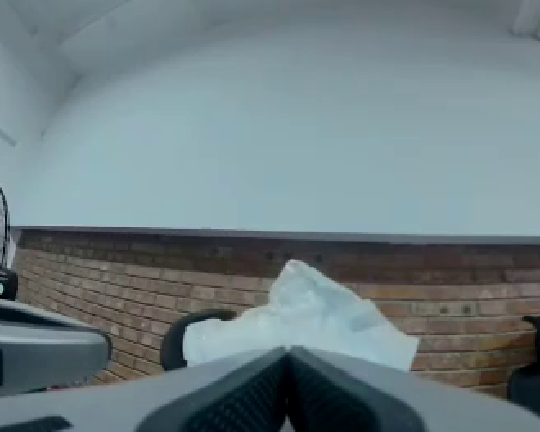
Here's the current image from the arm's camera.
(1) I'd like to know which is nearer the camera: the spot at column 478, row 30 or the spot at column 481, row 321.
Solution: The spot at column 481, row 321
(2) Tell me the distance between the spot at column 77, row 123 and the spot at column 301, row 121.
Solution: 187.3 cm
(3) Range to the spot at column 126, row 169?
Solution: 123.2 cm
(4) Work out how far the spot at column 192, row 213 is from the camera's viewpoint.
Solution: 98.7 cm
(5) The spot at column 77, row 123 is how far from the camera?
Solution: 170.5 cm
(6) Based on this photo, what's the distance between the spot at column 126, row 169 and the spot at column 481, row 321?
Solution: 173.0 cm
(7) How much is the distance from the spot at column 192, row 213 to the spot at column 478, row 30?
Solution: 198.9 cm
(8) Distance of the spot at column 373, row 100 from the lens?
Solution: 98.2 cm
